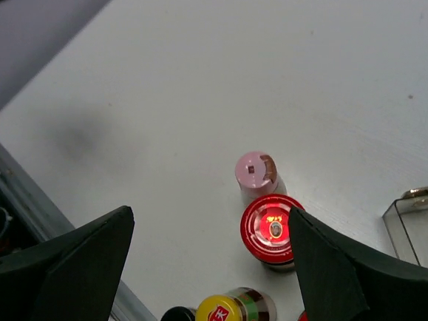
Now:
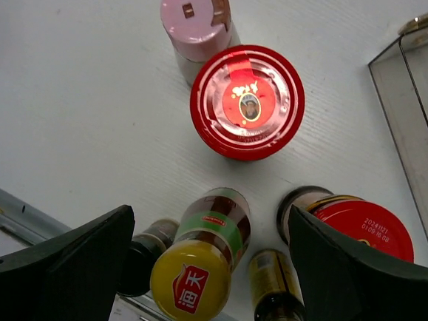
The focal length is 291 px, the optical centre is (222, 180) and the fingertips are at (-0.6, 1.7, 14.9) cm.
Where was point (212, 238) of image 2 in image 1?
[240, 305]
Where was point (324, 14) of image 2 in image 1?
[349, 177]
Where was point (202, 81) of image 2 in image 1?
[250, 210]
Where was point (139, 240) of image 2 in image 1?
[190, 310]
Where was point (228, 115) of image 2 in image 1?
[262, 232]
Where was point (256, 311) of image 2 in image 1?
out of view
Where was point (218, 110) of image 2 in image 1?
[256, 228]
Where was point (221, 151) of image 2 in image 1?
[254, 254]
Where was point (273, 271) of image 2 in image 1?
out of view
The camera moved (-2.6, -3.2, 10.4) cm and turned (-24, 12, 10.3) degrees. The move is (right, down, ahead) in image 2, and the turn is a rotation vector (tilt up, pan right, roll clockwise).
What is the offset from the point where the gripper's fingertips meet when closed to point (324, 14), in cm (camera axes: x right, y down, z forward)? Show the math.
Same point in image 1: (349, 177)
Lens distortion: small
Without the rotation = (349, 177) rotated by (24, -12, -10.3) degrees = (277, 33)
Parallax in x = 277 - 324 = -47 px
Pixels from centre = 277 - 222 = 55 px
Depth = (focal length × move right - pixels from centre × move ahead) / parallax = (291 × (-2.6) - 55 × 10.4) / (-47) = (-756.6 - 572) / (-47) = -1328.6 / (-47) = 28.3 cm
Right of the camera ≈ 10.0 cm
Down from the camera ≈ -16.4 cm
Offset = (right, down, depth) - fingertips = (10.0, -16.4, 28.3) - (-0.6, 1.7, 14.9) = (10.6, -18.1, 13.4) cm
Between the fingers? no
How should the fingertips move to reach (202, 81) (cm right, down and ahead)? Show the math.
Same point in image 1: (250, 210)
Lens distortion: small
Without the rotation = (250, 210) rotated by (24, -12, -10.3) degrees = (182, 85)
Parallax in x = 182 - 202 = -20 px
Pixels from centre = 182 - 222 = -40 px
Depth = (focal length × move right - pixels from centre × move ahead) / parallax = (291 × (-2.6) - (-40) × 10.4) / (-20) = (-756.6 - (-416)) / (-20) = -340.6 / (-20) = 17.0 cm
Right of the camera = (x - centre x) × depth / focal length = (202 - 222) × 17.0 / 291 = -1.2 cm
Down from the camera = (y - centre y) × depth / focal length = (81 - 180) × 17.0 / 291 = -5.8 cm
Offset = (right, down, depth) - fingertips = (-1.2, -5.8, 17.0) - (-0.6, 1.7, 14.9) = (-0.6, -7.5, 2.1) cm
Between the fingers? no
